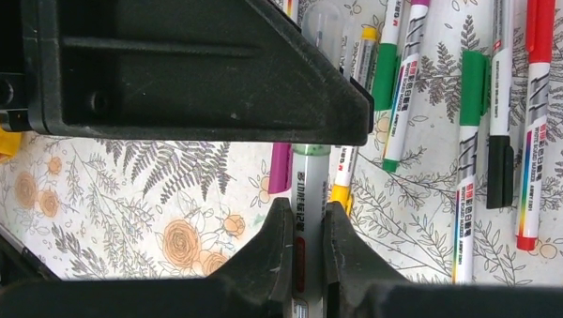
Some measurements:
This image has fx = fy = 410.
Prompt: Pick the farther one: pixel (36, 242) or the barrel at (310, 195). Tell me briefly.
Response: Pixel (36, 242) sits farther back.

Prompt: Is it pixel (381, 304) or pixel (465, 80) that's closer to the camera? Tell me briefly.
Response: Pixel (381, 304) is nearer the lens.

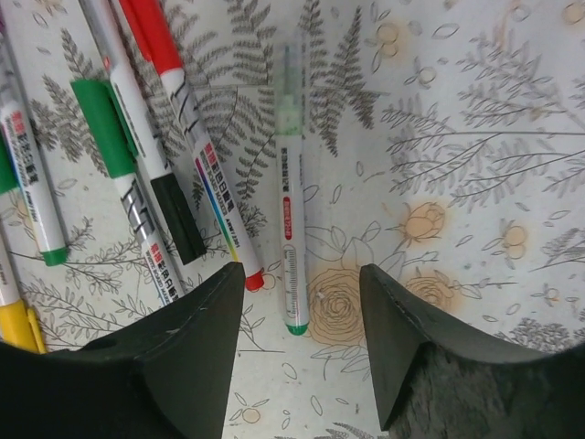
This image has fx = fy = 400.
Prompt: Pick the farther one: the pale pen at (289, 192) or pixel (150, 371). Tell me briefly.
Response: The pale pen at (289, 192) sits farther back.

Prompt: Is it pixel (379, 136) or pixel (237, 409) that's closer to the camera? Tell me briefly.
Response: Pixel (379, 136) is nearer the lens.

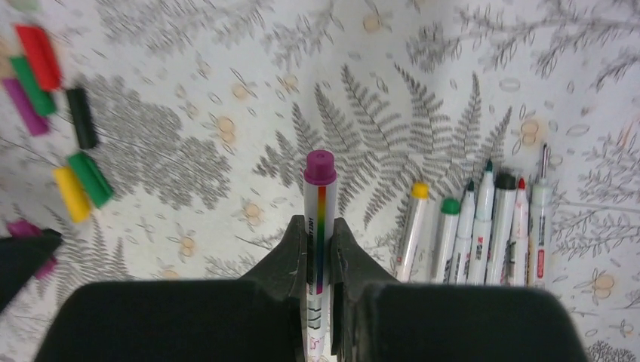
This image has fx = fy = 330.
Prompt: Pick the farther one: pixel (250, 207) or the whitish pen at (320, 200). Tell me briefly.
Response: Pixel (250, 207) sits farther back.

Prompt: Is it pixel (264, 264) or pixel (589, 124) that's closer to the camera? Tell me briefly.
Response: Pixel (264, 264) is nearer the lens.

